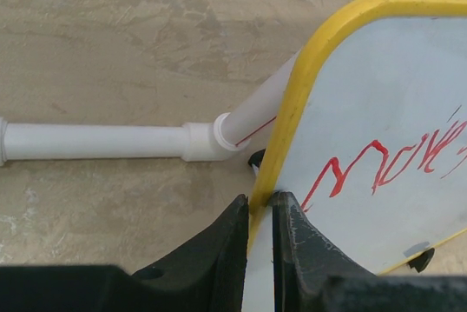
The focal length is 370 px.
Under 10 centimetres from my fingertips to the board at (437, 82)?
yes
